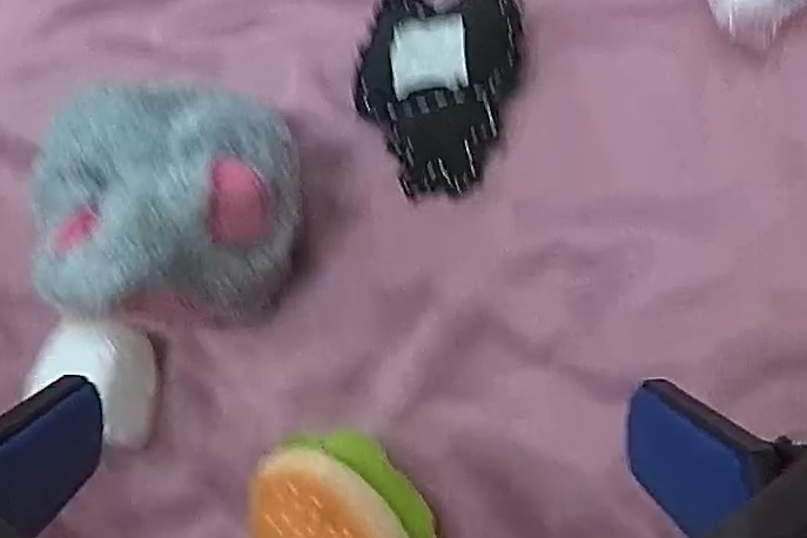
- If the robot turned its wrist camera as little as possible so that the blue-grey cloth toy ended up dead centre, would it turn right or left?
- left
- If you swept your gaze across the photo from one side edge to the other, which edge, left or right, should you start from to reach the blue-grey cloth toy as late as possible?
- right
